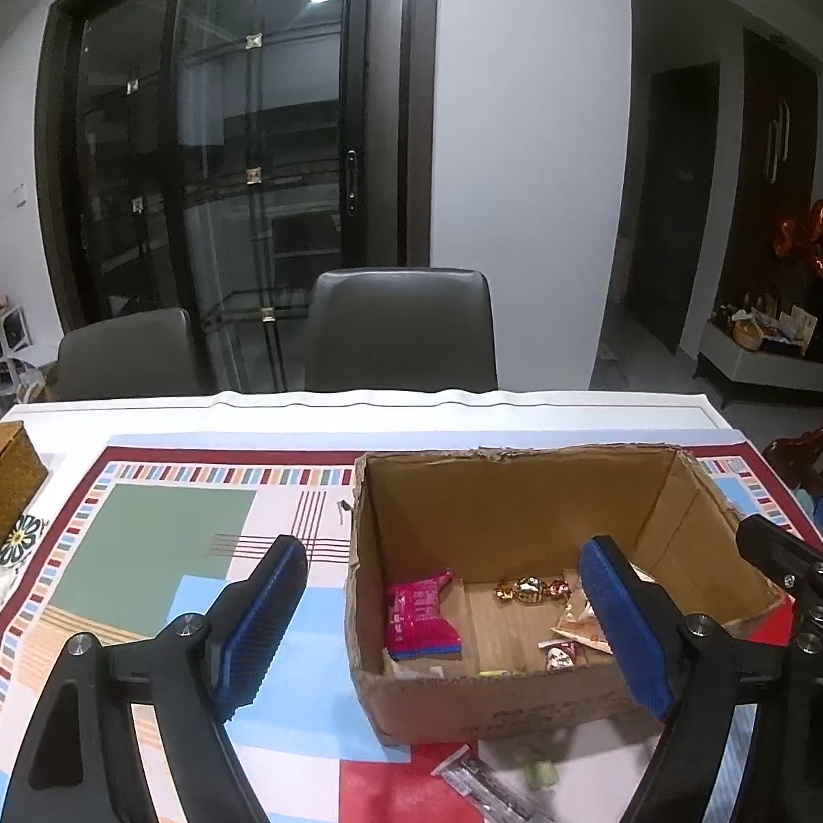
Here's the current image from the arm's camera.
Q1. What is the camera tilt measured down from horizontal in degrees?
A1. roughly 33°

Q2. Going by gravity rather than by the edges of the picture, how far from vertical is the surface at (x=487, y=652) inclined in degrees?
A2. roughly 88°

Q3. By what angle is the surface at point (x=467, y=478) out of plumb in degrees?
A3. roughly 1°

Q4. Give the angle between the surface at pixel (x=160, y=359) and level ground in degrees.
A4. roughly 61°

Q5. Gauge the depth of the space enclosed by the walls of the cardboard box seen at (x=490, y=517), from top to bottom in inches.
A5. roughly 5.7 inches

